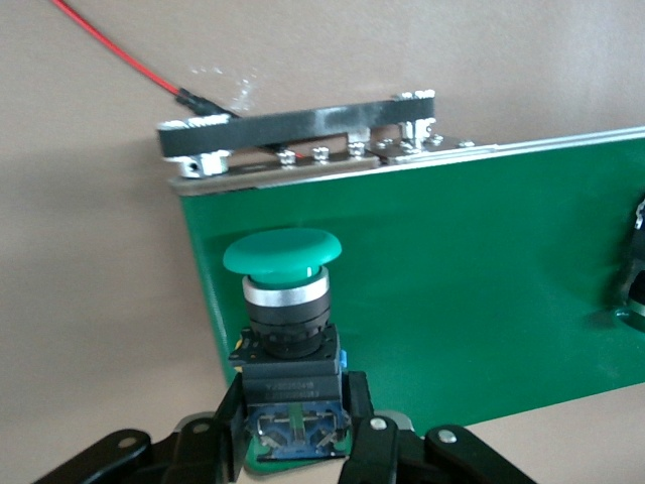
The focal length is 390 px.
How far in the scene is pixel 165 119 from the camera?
0.650 ft

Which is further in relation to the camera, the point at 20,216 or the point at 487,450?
the point at 20,216

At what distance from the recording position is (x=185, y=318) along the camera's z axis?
23.9 centimetres

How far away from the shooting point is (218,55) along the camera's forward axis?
0.632ft

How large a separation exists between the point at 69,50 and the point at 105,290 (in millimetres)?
125

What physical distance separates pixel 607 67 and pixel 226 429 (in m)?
0.283

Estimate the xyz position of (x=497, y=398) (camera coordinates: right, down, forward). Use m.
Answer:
(0.094, 0.084, 0.213)

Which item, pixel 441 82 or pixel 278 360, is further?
pixel 441 82

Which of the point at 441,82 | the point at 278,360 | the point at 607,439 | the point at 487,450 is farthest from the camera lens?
the point at 607,439

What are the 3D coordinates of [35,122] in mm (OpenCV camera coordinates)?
(-141, -60, 188)

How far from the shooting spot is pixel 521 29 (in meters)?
0.216

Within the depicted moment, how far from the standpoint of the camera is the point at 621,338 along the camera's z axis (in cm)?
21.8

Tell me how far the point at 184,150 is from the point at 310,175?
4.8 cm

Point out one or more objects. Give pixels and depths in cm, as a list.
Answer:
- green-capped button [283, 303]: 12.2 cm

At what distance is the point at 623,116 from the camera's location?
9.74 inches

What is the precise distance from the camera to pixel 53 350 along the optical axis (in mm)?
230

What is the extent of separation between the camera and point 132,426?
259 mm

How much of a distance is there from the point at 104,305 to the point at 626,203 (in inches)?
11.17
